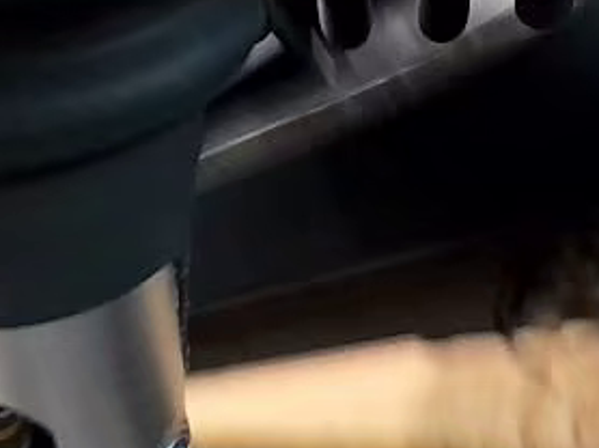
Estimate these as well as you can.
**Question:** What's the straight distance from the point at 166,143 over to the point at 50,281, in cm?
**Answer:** 1.8 cm

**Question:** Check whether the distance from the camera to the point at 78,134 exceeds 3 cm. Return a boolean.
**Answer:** true

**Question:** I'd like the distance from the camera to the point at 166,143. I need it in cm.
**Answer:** 7.2 cm

